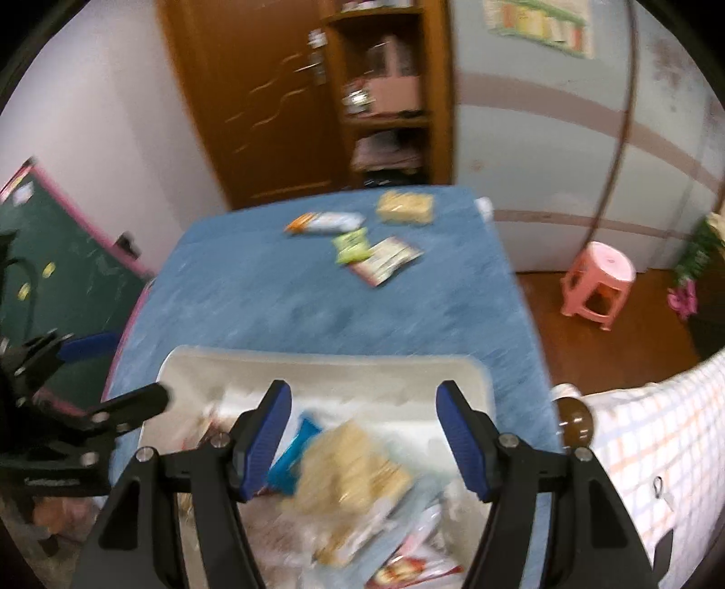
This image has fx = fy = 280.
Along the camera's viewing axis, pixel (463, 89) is 58.1 centimeters out.
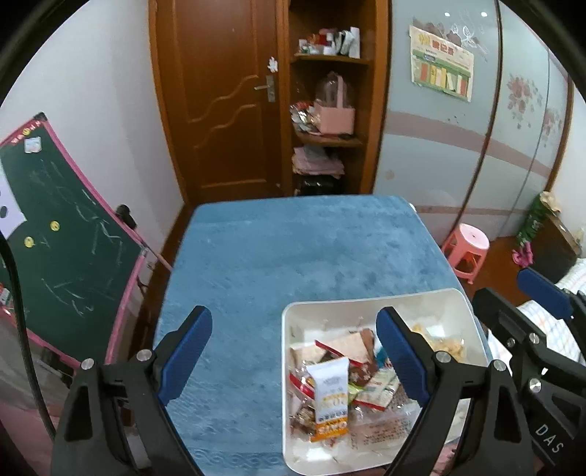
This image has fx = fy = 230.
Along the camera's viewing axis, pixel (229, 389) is 29.5 centimeters out.
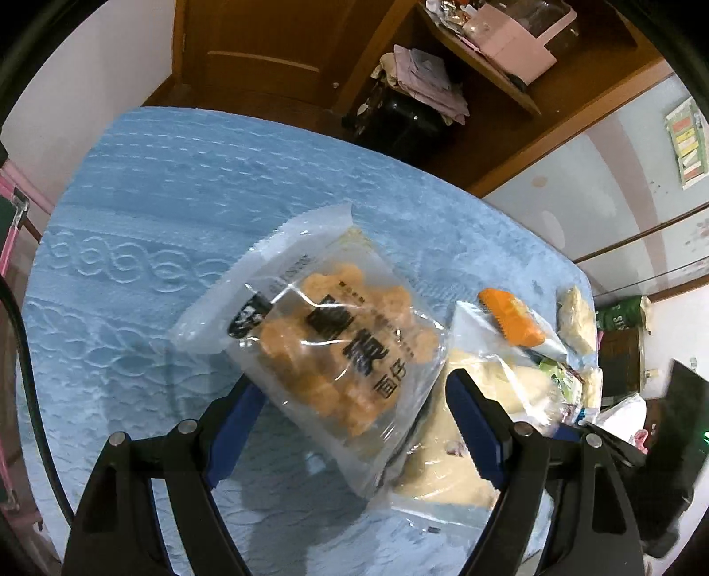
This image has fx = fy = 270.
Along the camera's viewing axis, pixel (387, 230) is 16.0 centimeters out.
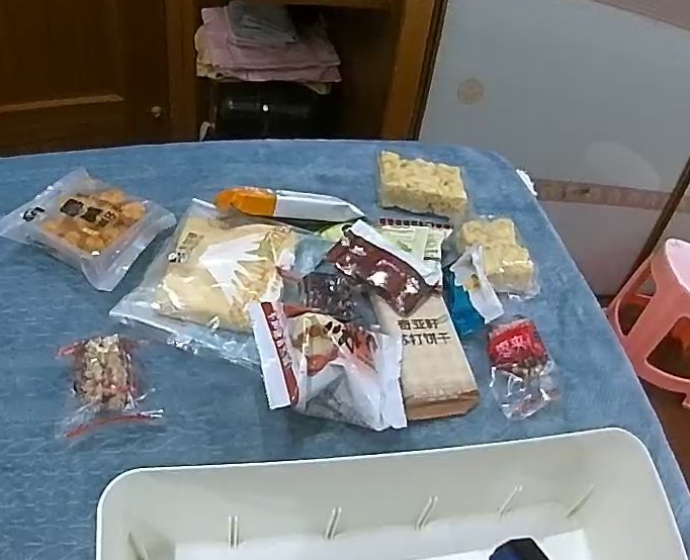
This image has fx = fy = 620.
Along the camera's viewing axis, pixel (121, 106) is 159.3 centimeters out.
